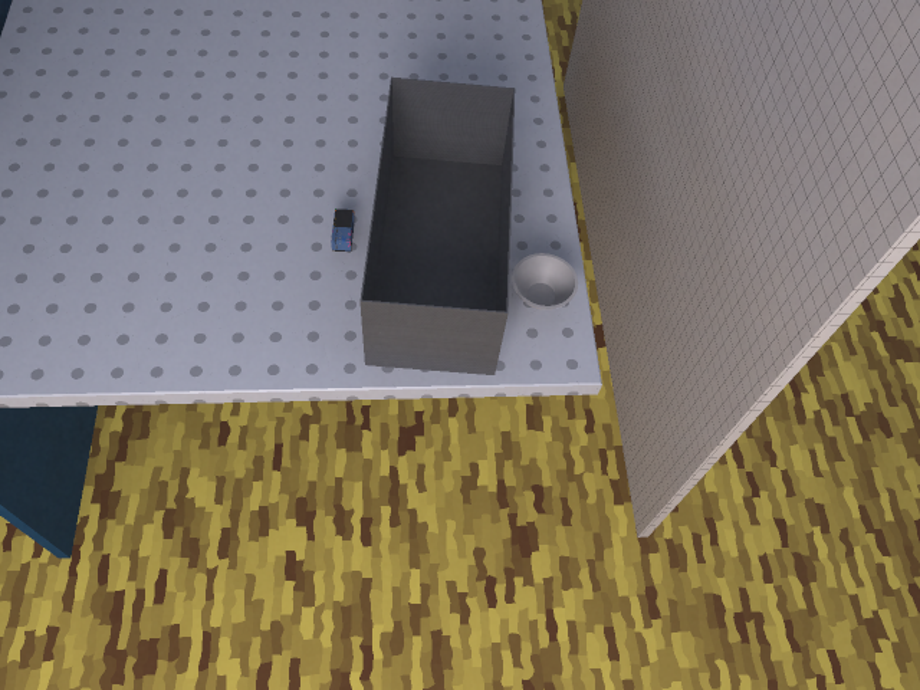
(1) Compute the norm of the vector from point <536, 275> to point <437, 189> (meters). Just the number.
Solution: 0.191
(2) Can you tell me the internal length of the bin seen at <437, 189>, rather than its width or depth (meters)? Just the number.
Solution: 0.326
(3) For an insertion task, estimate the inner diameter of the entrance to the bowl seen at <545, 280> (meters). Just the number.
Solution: 0.074
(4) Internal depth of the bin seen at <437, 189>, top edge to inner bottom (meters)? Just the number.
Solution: 0.138
